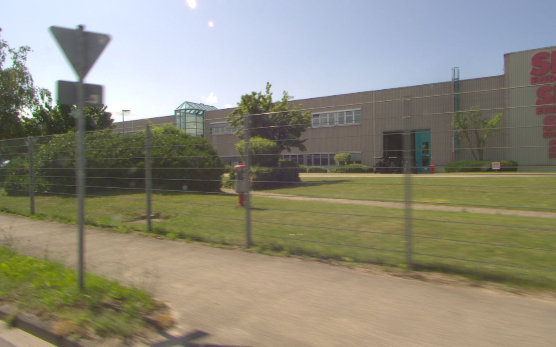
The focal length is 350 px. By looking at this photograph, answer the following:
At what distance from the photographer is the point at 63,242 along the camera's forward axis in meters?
6.71

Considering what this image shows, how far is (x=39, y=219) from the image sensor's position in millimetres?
9346

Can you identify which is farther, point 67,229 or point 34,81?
point 34,81

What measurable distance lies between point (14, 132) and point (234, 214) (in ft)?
61.1

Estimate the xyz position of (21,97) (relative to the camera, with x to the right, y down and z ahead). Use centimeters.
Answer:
(-1499, -431, 2122)

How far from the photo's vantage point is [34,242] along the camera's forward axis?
268 inches

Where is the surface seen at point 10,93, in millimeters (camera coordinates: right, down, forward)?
(-15282, -4445, 20827)

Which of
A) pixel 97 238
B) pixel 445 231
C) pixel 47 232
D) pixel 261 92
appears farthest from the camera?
pixel 261 92

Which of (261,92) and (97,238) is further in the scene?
(261,92)

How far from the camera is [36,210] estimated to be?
10.00 meters

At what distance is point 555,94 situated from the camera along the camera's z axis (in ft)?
112

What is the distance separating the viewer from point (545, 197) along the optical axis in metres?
10.6

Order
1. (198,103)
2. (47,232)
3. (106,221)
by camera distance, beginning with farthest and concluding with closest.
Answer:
(198,103) > (106,221) > (47,232)

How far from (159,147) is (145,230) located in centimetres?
636

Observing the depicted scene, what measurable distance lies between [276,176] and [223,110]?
43.9m

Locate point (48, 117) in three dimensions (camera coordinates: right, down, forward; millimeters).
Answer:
(-23414, -5509, 37060)

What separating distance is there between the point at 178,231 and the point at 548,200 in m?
10.4

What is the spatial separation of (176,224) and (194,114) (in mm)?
60457

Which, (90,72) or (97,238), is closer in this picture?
(90,72)

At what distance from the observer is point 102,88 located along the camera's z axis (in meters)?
3.75

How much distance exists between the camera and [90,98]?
3.70 m

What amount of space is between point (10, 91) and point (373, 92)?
121 feet

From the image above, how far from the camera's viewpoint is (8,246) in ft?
18.7
